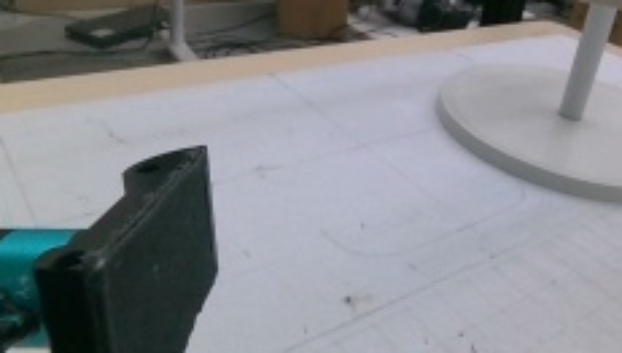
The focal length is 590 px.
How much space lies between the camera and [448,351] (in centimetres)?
24.9

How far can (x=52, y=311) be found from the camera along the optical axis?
0.225ft

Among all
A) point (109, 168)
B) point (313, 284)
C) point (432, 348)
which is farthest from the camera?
point (109, 168)

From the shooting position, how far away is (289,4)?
2449 millimetres

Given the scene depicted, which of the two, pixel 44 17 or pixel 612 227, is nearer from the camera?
pixel 612 227

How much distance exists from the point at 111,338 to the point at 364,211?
26.8 centimetres

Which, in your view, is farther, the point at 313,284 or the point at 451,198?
the point at 451,198

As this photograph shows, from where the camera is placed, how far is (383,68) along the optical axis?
0.526 metres

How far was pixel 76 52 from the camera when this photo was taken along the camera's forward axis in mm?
2202

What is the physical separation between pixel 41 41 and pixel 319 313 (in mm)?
2302

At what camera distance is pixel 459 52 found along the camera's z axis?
0.584m

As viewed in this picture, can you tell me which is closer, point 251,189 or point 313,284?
point 313,284

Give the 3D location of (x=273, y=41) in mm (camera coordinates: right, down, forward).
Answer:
(-151, -568, 2475)

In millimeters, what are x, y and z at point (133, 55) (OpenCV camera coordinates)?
(-639, -444, 2201)

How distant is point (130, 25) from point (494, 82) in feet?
6.723

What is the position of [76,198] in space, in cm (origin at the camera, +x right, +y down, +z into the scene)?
(-12.3, 1.1, 32.8)

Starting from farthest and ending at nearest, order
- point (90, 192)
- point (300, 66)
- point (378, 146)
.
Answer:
point (300, 66)
point (378, 146)
point (90, 192)

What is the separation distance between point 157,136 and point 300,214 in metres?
0.121

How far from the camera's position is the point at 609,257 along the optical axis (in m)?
0.310

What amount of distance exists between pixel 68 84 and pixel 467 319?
33.3cm

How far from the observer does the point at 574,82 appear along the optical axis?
0.423 meters

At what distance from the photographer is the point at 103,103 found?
0.423 m

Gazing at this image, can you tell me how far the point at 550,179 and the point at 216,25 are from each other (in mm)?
2390
